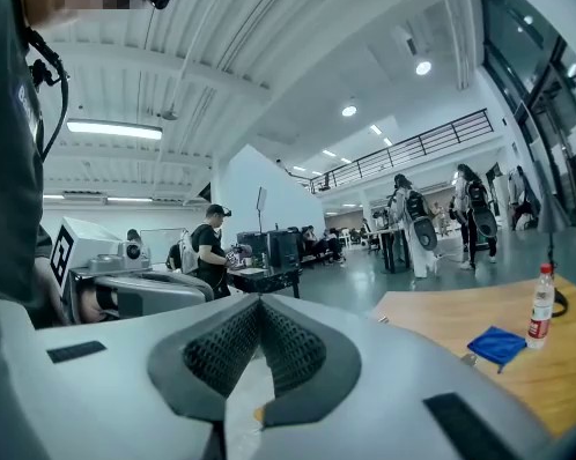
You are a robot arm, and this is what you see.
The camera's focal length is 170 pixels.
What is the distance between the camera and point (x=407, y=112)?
4.58 m.
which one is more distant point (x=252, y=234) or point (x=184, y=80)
point (x=252, y=234)
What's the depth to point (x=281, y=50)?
Looks like 1.21 m.
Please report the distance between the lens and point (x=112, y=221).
Maybe 3.22 m.
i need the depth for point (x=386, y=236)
3.12 m from the camera.
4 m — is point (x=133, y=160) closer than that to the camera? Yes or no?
Yes.
